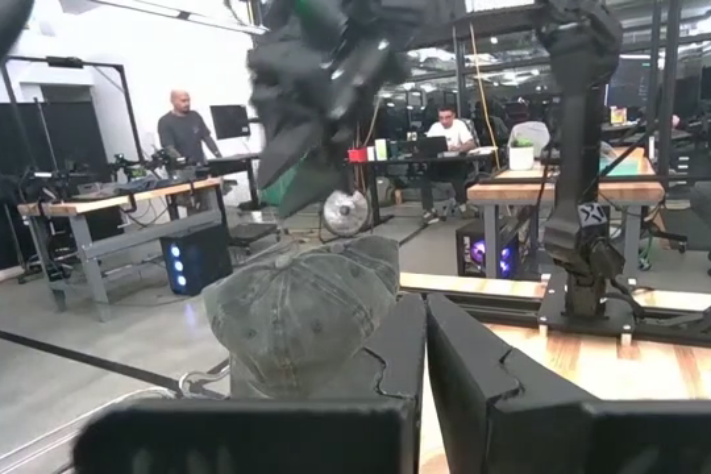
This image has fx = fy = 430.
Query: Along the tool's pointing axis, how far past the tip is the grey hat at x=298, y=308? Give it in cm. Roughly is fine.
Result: 23 cm more.
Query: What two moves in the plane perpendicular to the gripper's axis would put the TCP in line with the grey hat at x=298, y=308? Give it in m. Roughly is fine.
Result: Move the gripper 0.09 m left and 0.13 m down.
